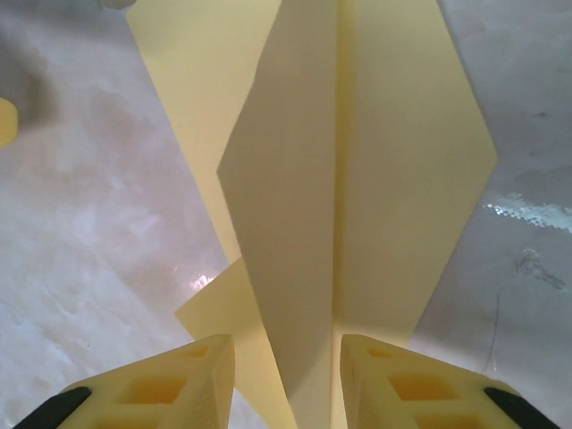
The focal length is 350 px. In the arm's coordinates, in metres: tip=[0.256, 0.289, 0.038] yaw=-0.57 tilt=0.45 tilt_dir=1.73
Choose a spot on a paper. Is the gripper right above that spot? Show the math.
Paper: at (223, 307)
Spot straight below the gripper: (314, 309)
Offset right in the picture: about -0.036 m
Offset up in the picture: about -0.004 m
Picture right, in the arm's axes = (cos(yaw), sin(yaw)) = (cos(-0.57), sin(-0.57)) = (0.842, -0.540)
Picture up, in the arm's axes = (-sin(yaw), cos(yaw)) = (0.540, 0.842)
Move = offset right * picture right + offset up * picture up = -0.036 * (0.842, -0.540) + (-0.004) * (0.540, 0.842) = (-0.032, 0.016) m
Goal = tip + move = (0.256, 0.289) + (-0.032, 0.016) = (0.224, 0.305) m
Distance to move = sqrt((-0.032)^2 + 0.016^2) = 0.036 m
Lined up (within 0.02 m)? 0.036 >= 0.02, so no
